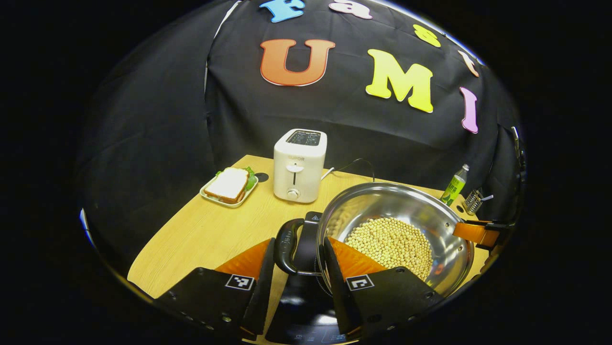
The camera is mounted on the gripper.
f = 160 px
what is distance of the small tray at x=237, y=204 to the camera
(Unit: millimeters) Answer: It's about 336 millimeters away.
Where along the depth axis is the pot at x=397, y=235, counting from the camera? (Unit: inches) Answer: Approximately 8.3 inches.
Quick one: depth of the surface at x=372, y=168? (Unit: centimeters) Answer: The camera is 65.1 centimeters from the surface at x=372, y=168.
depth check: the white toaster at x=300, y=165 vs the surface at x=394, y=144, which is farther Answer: Looks like the surface at x=394, y=144.
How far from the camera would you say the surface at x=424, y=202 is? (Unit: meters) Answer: It's 0.223 meters away.
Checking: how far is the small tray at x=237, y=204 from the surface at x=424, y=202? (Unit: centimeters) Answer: They're about 40.8 centimeters apart.
